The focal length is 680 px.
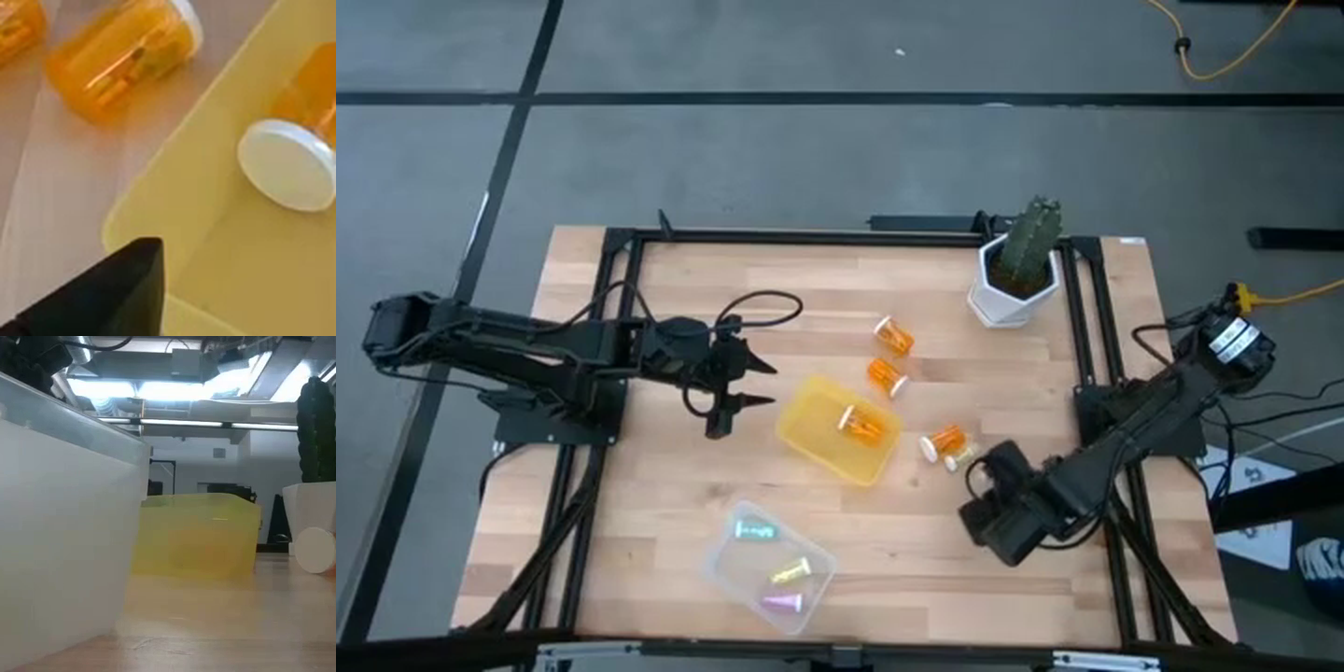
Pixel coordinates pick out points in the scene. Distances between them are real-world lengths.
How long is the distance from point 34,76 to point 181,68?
7.6cm

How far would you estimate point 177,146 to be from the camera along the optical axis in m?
0.250

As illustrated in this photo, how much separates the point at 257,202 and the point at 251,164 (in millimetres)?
21

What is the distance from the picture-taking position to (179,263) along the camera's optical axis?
0.918 ft

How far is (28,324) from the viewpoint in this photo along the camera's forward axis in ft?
0.255

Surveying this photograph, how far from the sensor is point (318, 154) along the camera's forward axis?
0.861 ft

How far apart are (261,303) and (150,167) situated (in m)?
0.077

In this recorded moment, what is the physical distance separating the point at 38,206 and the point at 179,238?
7.3 cm

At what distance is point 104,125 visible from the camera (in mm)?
334

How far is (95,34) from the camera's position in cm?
32.0

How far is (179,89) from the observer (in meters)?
0.345

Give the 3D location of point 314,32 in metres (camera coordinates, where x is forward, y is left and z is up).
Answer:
(0.313, -0.069, 0.063)

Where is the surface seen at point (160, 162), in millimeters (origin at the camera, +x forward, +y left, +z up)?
(244, 2, 2)

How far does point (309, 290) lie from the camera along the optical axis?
273mm

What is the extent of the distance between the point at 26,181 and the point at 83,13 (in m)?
0.114

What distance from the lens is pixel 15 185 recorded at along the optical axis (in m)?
0.320

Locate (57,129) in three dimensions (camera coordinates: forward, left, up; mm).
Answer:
(337, 53, 19)
